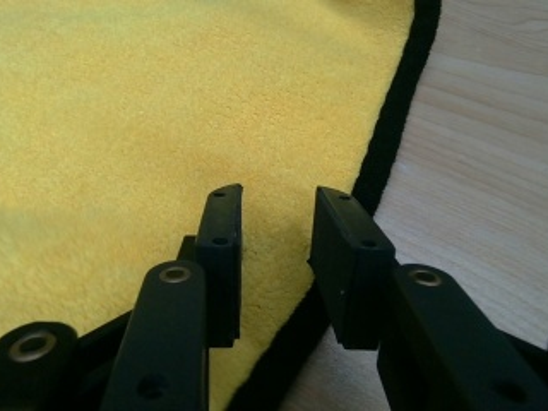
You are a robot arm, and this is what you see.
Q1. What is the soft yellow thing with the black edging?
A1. A cloth or towel

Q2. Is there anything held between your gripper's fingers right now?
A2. No, my gripper's fingers are open with nothing held between them.

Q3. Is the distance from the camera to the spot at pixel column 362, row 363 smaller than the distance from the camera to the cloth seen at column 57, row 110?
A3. yep

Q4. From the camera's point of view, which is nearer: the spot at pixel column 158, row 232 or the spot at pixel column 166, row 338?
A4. the spot at pixel column 166, row 338

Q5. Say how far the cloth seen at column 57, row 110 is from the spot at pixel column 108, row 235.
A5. 2.3 inches

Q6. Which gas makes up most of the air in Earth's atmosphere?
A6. Nitrogen

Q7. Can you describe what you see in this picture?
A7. My open black gripper is above a fuzzy yellow cloth with a black border, which lies on a pale wood-grain surface.

